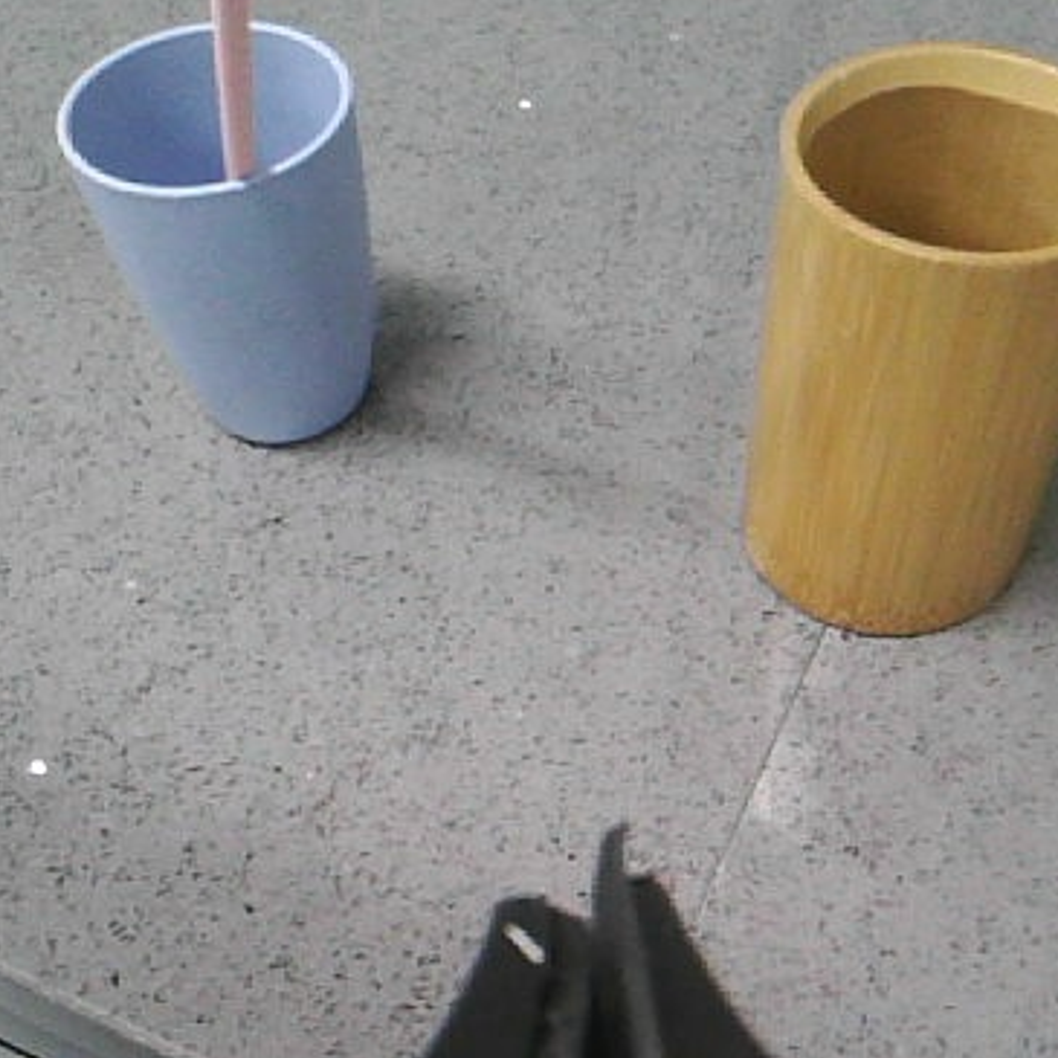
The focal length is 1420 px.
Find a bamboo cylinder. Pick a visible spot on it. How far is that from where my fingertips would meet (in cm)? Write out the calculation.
Where the fingertips would meet: at (595, 1001), depth ≈ 11.7 cm
Bamboo cylinder: at (963, 181), depth ≈ 36.2 cm
Ahead = object depth - fingertip depth = 36.2 - 11.7 = 24.5 cm
Right of the fingertips ≈ 9.9 cm
Down from the fingertips ≈ -14.0 cm
Total distance = √(ahead² + right² + down²) = √(24.5² + 9.9² + (-14.0)²) = 29.9 cm
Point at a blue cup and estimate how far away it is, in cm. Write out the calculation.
Position in the image: (250, 273)
Opposite edges: (132, 285), (360, 171)
Apparent size = √((360 - 132)² + (285 - 171)²) = 255 px
Actual size ≈ 7.1 cm
Depth = focal length · actual size / apparent size = 1420 · 7.1 / 255 = 39.5 cm
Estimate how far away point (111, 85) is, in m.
0.40
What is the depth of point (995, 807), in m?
0.36
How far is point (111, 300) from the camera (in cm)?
50.1
